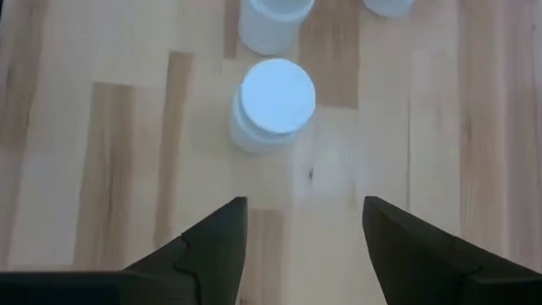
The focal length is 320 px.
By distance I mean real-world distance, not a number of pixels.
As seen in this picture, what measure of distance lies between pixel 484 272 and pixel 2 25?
261mm

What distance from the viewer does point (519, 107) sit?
0.257 metres

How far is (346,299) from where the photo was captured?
0.697 ft

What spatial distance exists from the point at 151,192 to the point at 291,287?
109 millimetres

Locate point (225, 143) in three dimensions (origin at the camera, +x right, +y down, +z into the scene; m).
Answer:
(-0.030, -0.006, 0.209)

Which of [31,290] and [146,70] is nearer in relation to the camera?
[31,290]

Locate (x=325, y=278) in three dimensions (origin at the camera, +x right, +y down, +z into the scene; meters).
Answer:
(0.037, 0.085, 0.211)

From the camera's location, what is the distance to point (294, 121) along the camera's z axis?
14.6 centimetres

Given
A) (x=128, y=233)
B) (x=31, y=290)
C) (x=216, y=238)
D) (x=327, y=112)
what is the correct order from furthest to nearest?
(x=327, y=112)
(x=128, y=233)
(x=216, y=238)
(x=31, y=290)

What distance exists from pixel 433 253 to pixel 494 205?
0.228m

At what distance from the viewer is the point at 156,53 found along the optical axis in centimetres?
20.7

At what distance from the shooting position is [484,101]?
0.251 meters

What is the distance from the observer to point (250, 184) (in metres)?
0.209

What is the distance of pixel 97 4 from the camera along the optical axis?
203 mm

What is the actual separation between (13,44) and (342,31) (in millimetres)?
215

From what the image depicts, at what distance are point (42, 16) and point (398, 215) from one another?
0.760 feet

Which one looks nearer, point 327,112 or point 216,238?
point 216,238

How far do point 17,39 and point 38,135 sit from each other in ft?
0.197

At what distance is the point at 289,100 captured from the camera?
147 mm

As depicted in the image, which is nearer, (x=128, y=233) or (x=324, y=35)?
(x=128, y=233)

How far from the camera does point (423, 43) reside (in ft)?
0.807

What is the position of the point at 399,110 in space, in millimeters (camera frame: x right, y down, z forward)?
(97, -32, 236)

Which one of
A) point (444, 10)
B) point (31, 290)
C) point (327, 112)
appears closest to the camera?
point (31, 290)
